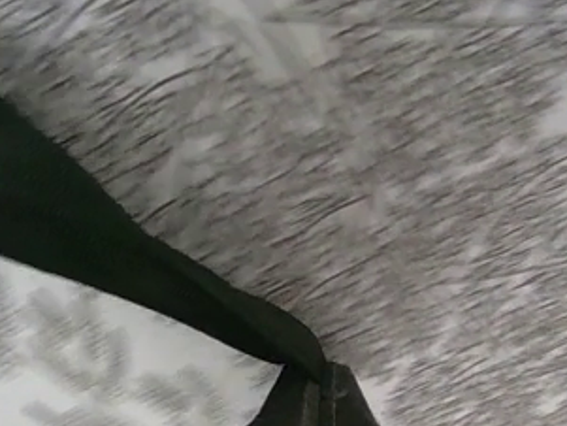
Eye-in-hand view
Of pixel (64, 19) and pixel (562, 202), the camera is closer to pixel (64, 19).
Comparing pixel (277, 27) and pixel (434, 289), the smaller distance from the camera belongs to pixel (277, 27).
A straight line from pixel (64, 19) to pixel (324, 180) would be 49 mm long.
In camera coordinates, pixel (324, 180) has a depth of 129 mm.
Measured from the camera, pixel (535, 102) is 131 mm away.
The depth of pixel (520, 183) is 138 mm.
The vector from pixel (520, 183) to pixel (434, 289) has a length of 26 mm.
